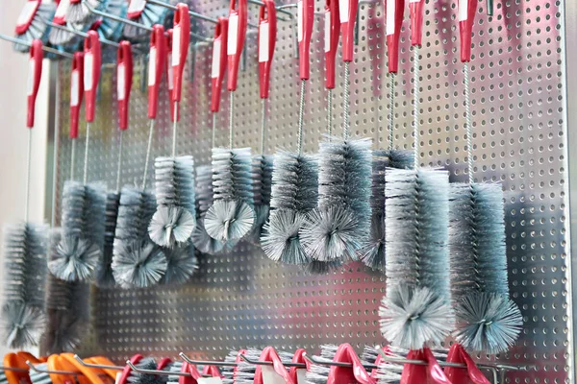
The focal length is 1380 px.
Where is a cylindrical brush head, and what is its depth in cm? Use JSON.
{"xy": [417, 259], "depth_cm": 129.1}
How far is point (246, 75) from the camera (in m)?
1.720
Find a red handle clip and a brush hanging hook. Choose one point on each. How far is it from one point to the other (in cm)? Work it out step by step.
Red handle clip: at (180, 46), depth ≈ 163.4 cm
Brush hanging hook: at (206, 361), depth ≈ 152.3 cm
Offset in the image plane ≈ 36.2 cm
Depth offset = 163.4 - 152.3 = 11.1 cm
Straight-line distance = sqrt(offset in the image plane^2 + depth offset^2) = sqrt(36.2^2 + 11.1^2) = 37.9 cm
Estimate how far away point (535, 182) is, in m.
1.415
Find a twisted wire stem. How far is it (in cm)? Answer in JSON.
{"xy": [415, 102], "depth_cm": 137.0}
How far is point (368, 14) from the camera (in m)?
1.590
